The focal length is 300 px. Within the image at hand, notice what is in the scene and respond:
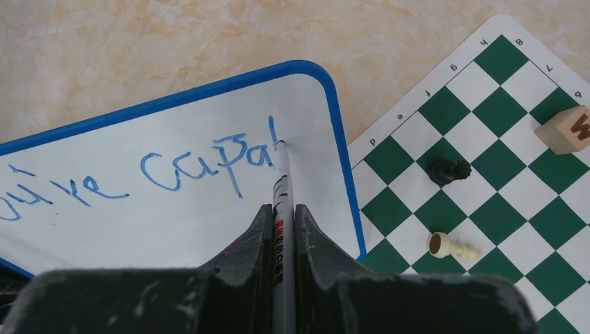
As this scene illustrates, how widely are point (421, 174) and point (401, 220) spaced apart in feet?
0.168

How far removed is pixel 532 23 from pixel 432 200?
0.663 ft

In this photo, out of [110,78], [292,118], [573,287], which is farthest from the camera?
[110,78]

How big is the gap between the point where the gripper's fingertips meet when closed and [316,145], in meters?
0.053

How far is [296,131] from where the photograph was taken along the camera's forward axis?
6.96 inches

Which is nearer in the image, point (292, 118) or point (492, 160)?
point (292, 118)

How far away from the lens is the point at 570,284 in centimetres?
27.7

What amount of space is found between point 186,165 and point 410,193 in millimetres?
218

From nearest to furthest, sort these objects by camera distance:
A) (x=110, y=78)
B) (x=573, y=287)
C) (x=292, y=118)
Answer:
(x=292, y=118) → (x=573, y=287) → (x=110, y=78)

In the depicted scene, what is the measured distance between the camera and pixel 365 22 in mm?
321

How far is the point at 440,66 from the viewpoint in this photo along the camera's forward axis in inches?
12.05

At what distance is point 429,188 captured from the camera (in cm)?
30.1

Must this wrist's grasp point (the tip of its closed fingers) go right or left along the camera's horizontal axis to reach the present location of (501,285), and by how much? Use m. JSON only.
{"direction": "right", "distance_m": 0.028}

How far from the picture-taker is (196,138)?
0.176 m

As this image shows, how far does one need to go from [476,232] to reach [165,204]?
28.4cm

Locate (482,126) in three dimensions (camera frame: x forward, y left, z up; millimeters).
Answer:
(296, -186, 42)

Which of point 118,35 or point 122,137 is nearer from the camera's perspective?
point 122,137

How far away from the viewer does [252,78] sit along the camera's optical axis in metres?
0.150

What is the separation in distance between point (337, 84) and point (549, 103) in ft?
0.677

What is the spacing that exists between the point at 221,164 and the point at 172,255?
0.118 m

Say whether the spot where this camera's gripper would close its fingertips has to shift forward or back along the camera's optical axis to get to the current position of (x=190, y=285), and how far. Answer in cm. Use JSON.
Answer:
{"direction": "back", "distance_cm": 11.6}

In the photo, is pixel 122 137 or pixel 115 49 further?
pixel 115 49

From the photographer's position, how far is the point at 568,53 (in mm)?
289

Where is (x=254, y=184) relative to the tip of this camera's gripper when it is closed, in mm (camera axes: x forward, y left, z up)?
(58, 24, 10)

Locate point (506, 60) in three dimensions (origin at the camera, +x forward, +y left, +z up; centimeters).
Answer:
(29.7, -21.1, 10.9)

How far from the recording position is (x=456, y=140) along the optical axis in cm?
30.0

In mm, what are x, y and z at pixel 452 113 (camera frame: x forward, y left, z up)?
(302, -159, 56)
